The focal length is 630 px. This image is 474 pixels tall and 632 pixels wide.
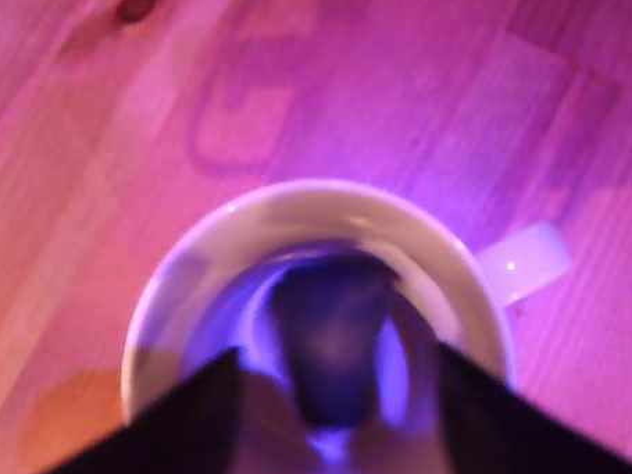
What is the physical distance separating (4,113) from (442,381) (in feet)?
0.583

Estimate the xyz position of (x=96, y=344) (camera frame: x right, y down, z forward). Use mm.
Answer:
(-72, 35, 206)

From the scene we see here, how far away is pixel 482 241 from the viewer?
0.209m

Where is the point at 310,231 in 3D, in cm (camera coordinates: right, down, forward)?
(-0.1, -0.1, 15.2)

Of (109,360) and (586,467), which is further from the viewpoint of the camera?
(109,360)

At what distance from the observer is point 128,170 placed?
0.702 ft

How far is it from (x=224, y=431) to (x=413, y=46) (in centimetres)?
15.2

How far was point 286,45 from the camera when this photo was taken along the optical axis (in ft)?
0.719

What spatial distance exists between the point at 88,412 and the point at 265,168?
3.84 inches

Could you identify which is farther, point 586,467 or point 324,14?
point 324,14

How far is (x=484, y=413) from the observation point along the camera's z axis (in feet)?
0.329

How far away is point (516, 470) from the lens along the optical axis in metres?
0.090

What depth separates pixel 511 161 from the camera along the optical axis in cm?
21.2

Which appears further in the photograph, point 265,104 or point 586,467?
point 265,104

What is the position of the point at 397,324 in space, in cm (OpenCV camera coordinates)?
(2.4, 2.6, 18.7)

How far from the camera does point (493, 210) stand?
21.0 centimetres

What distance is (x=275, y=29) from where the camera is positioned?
220 mm

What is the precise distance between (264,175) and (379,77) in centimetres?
5.3

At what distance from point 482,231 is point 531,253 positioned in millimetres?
64

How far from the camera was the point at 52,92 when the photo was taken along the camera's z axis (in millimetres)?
218

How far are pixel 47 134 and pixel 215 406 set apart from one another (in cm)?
14.5
